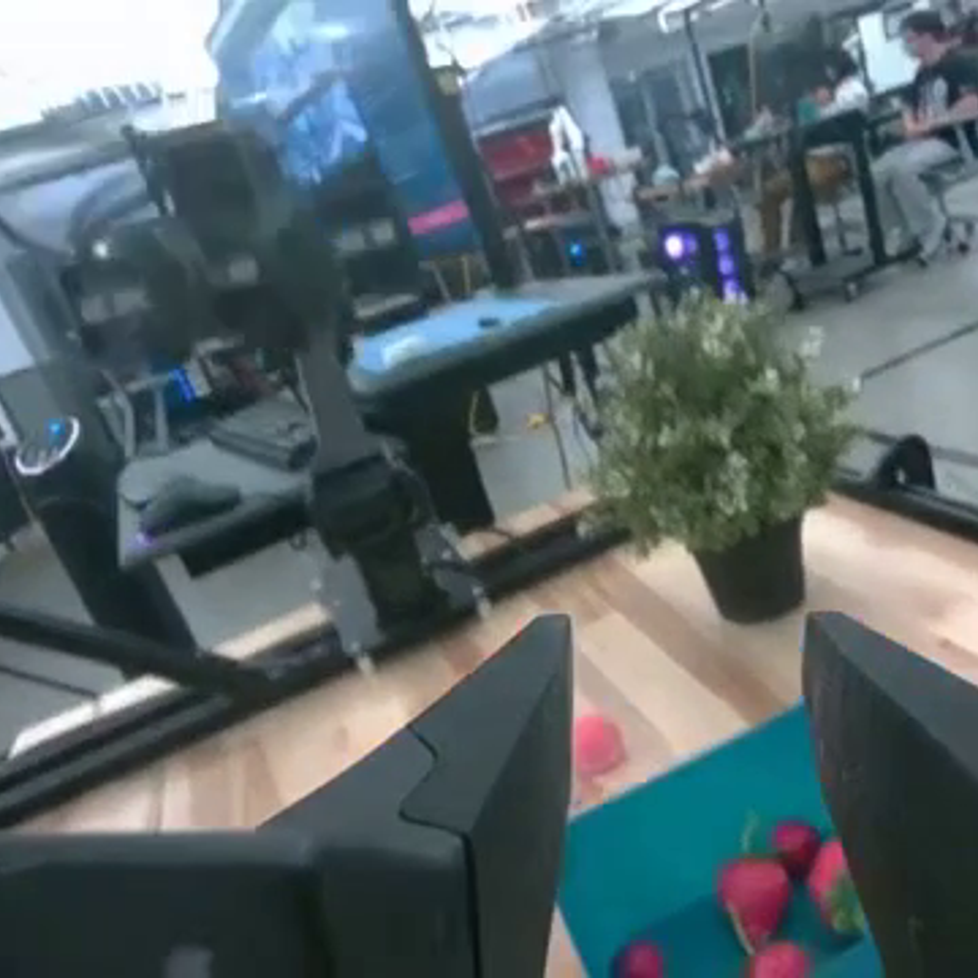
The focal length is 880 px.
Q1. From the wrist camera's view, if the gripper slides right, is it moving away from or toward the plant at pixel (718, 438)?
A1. toward

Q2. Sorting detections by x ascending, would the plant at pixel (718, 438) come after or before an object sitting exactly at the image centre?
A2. after

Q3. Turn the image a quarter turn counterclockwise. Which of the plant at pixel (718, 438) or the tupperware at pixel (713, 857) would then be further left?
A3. the plant

